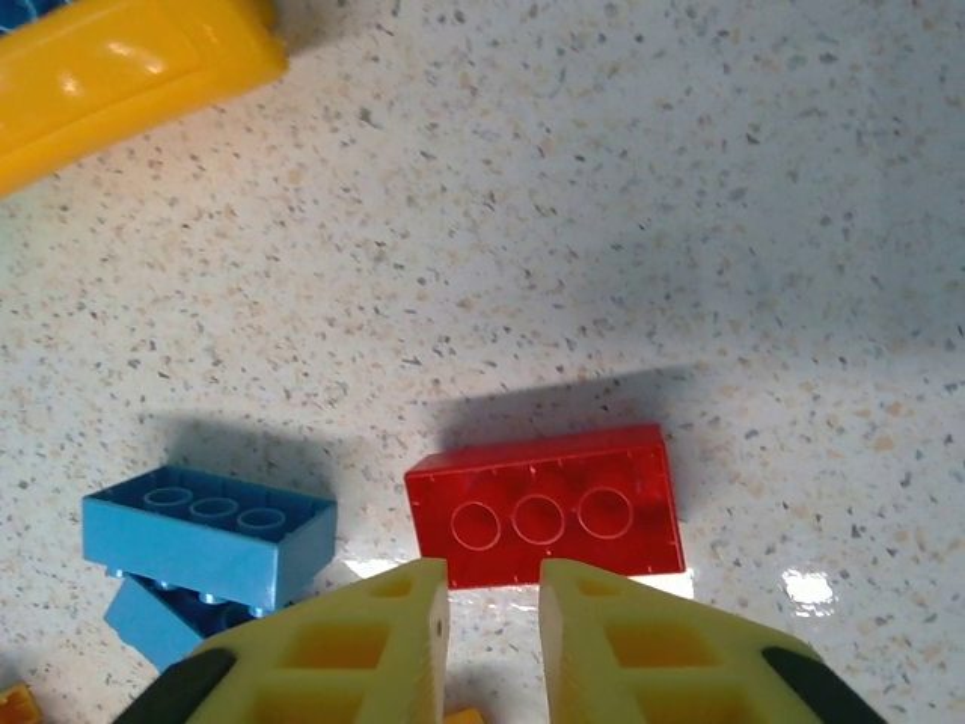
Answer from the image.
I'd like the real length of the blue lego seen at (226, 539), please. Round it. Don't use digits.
seven centimetres
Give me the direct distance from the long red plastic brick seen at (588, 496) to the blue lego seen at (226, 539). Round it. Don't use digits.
nine centimetres
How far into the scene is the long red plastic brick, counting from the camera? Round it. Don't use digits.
fourteen centimetres
